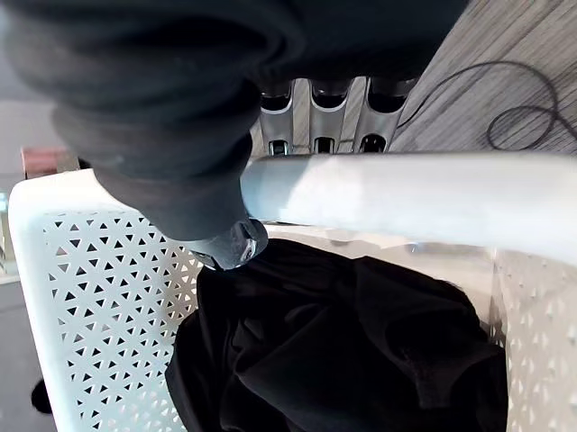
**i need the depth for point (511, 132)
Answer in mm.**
577 millimetres.

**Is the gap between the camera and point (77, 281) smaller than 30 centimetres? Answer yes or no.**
Yes.

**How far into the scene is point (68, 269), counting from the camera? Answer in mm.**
173 millimetres.

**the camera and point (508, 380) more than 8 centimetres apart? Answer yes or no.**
Yes.

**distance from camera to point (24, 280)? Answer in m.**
0.155 metres.

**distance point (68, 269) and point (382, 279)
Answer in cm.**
20.0 centimetres.

